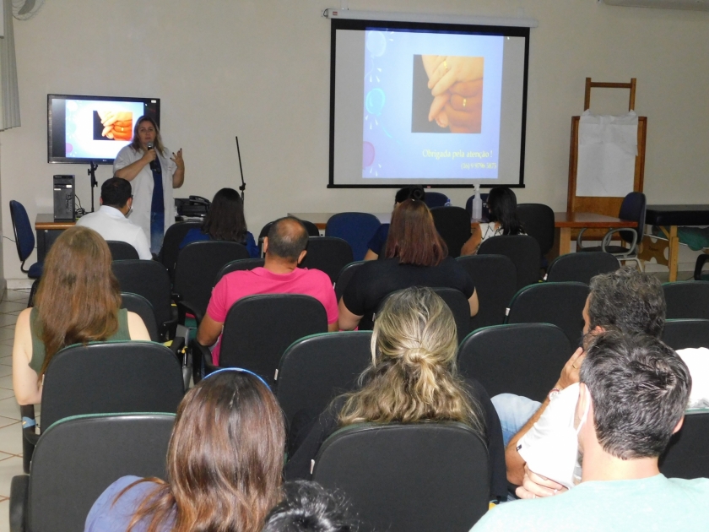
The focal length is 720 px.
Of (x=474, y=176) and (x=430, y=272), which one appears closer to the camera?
(x=430, y=272)

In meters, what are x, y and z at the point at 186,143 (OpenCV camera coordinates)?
(-1.72, -1.26, 7.41)

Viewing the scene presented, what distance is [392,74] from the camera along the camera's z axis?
777 centimetres

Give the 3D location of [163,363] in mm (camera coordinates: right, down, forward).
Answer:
(-584, 298, 2211)

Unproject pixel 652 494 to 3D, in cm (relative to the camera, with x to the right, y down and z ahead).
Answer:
(46, 35, 111)

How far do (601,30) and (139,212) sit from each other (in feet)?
18.2

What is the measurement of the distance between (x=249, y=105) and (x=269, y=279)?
4652mm

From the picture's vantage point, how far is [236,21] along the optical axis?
7.31 m

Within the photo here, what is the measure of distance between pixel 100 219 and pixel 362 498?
311 cm

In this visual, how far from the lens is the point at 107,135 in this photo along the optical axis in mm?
6887

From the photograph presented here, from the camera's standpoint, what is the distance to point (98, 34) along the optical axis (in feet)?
22.9

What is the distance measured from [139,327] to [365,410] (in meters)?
1.10

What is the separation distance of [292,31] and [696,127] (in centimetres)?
497

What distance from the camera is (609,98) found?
328 inches

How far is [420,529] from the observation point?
1731mm

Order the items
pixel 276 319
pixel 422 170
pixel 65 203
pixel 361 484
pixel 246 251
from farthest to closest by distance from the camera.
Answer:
pixel 422 170 > pixel 65 203 > pixel 246 251 > pixel 276 319 > pixel 361 484

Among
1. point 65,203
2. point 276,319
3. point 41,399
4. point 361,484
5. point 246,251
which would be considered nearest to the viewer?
point 361,484

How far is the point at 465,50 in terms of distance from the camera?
25.9ft

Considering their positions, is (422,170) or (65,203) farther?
(422,170)

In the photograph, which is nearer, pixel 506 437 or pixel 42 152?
pixel 506 437

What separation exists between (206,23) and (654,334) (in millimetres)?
6116

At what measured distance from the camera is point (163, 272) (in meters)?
3.71

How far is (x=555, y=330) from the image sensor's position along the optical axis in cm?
257
